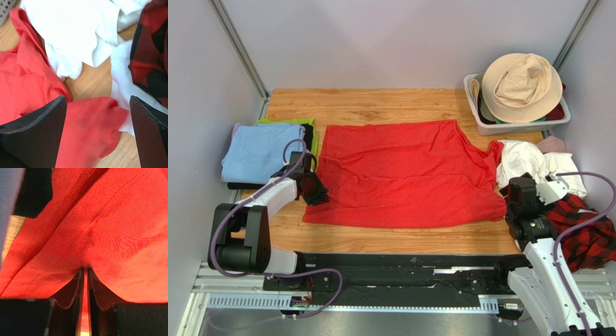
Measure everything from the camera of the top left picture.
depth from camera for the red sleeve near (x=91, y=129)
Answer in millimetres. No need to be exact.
234 mm
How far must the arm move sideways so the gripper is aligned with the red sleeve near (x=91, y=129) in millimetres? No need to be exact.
11 mm left
